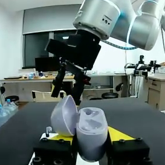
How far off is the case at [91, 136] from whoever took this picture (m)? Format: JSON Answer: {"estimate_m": 0.09}
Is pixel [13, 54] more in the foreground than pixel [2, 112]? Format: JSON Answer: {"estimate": false}
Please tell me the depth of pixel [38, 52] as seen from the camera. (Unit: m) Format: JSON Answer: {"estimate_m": 3.04}
